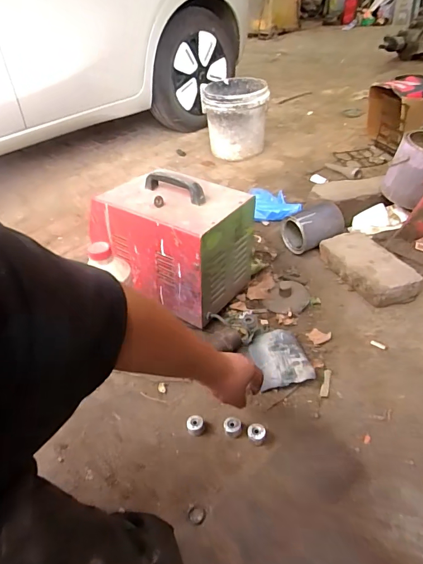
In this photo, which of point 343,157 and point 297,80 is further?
point 297,80

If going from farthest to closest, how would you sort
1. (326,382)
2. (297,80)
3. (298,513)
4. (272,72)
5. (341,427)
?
(272,72)
(297,80)
(326,382)
(341,427)
(298,513)

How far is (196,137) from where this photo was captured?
6.120 ft

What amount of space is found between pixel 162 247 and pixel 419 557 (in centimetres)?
64.2

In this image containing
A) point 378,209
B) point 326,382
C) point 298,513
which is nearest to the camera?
point 298,513

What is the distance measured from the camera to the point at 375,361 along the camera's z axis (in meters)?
0.77

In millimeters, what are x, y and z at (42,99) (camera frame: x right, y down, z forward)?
(-609, -658, 1407)

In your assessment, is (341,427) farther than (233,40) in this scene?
No

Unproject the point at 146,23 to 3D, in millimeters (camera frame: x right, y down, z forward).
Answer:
(-261, -1037, 1562)

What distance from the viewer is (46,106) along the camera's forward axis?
4.670 ft

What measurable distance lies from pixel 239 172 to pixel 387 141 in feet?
1.80

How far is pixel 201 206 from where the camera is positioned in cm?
81.5

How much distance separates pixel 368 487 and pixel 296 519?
126 millimetres

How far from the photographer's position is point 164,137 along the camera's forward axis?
194.8cm

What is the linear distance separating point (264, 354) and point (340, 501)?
295mm

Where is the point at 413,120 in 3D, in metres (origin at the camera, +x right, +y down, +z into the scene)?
(0.681, -0.544, 1.322)

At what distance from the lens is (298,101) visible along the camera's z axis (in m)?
2.04

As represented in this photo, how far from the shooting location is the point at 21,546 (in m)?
0.21

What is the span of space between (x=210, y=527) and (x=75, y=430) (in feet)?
1.00

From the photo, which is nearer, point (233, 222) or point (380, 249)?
point (233, 222)

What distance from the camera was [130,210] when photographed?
32.34 inches

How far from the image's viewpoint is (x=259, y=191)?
1250 mm

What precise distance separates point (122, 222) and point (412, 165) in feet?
2.31
